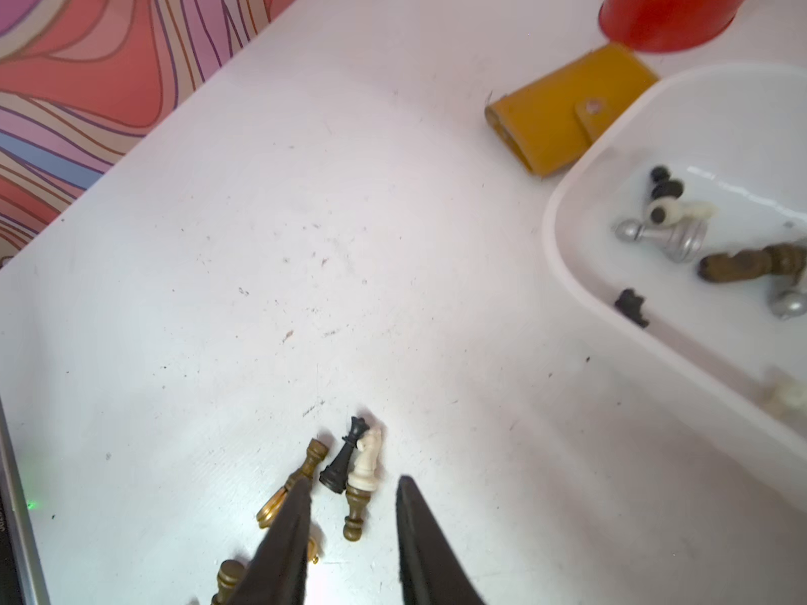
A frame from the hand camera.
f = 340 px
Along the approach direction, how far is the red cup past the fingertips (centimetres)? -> 26.7
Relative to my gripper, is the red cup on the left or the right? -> right
